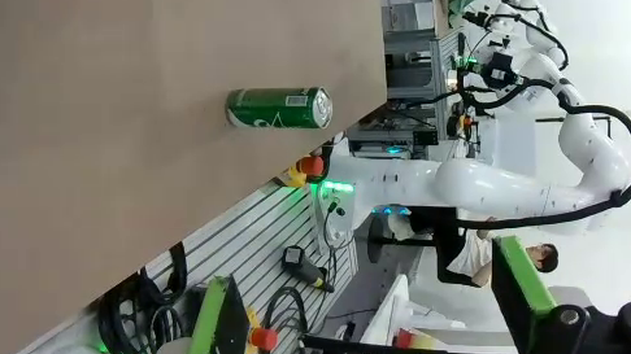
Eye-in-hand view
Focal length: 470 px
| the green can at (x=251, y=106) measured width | 0.048 meters. |
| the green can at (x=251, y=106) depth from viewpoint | 0.596 meters. |
